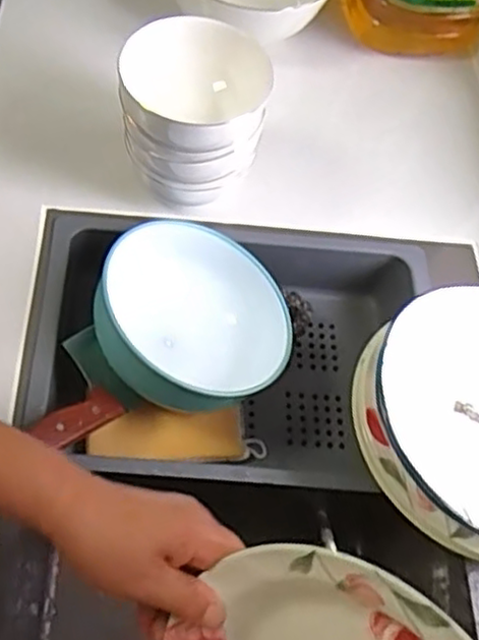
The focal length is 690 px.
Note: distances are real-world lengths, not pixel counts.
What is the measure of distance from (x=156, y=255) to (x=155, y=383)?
0.450 feet

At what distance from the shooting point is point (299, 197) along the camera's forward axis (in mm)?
861

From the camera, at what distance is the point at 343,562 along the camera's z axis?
40.3 centimetres

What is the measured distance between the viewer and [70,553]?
41.2 cm

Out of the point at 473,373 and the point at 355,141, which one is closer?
the point at 473,373

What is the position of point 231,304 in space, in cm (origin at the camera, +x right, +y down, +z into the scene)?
(-1.0, -1.9, 69.0)

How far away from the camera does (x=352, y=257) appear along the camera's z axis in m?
0.744

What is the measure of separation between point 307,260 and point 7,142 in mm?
362

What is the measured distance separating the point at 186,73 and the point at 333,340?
339 mm

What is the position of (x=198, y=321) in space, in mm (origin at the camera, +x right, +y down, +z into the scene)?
(-42, -3, 693)

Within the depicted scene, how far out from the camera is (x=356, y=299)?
80.3 centimetres

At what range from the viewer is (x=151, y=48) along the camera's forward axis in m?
0.588

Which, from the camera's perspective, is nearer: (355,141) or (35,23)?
(35,23)

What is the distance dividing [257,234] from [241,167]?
91 mm

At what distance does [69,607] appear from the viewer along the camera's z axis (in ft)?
2.613

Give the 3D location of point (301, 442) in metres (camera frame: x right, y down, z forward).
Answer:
(0.058, 0.115, 0.731)

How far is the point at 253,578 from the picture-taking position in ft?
1.416

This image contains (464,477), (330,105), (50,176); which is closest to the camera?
(464,477)

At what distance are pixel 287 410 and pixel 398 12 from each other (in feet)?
1.638

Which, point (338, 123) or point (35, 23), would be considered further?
point (338, 123)

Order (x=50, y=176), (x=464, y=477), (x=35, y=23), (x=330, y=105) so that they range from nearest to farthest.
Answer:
(x=464, y=477), (x=50, y=176), (x=35, y=23), (x=330, y=105)

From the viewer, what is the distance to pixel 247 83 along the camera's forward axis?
0.608 meters

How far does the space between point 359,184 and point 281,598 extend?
610 mm
